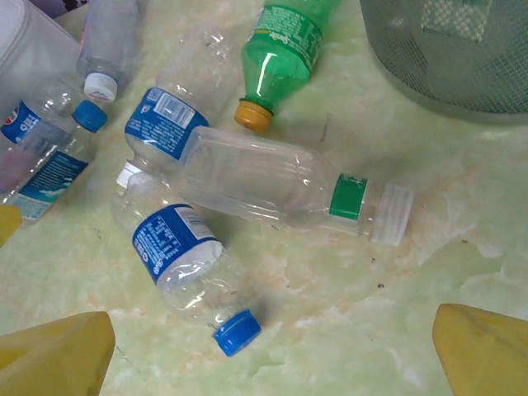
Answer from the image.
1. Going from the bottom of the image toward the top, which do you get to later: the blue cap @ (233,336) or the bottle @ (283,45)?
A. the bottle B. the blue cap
A. the bottle
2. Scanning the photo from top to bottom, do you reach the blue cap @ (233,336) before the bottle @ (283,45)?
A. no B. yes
A. no
